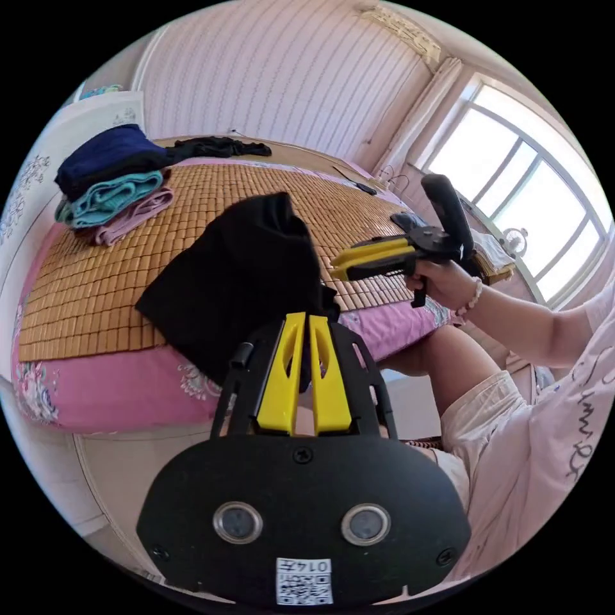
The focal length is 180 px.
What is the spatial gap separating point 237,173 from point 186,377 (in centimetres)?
77.5

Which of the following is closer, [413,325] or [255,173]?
[413,325]

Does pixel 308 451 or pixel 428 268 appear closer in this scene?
pixel 308 451

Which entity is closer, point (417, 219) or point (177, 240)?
point (177, 240)

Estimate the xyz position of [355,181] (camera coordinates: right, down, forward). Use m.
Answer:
(0.332, -0.966, 1.085)

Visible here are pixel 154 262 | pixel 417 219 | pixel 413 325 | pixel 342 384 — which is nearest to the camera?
pixel 342 384

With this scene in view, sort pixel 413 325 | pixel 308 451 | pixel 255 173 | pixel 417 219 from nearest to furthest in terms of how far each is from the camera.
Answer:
pixel 308 451 → pixel 413 325 → pixel 255 173 → pixel 417 219

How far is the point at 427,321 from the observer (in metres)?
0.49

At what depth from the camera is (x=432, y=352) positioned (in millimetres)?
486

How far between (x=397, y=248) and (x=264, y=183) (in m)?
0.64

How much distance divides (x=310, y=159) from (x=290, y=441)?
1.59 meters

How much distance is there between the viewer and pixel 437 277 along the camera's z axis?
0.19 metres

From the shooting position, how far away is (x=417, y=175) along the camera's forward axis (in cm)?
149.0

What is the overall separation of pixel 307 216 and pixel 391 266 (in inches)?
17.70

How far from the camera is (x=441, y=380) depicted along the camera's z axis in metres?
0.42

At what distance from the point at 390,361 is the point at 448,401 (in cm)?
35.2

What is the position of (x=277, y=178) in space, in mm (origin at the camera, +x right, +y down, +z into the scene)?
(-146, -599, 657)

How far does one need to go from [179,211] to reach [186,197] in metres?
0.08

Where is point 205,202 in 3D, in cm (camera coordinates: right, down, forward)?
(-30.1, -32.1, 40.7)

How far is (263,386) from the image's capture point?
0.238ft

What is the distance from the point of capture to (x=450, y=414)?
311 mm

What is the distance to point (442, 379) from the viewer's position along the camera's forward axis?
41.4cm

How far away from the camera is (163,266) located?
0.27m
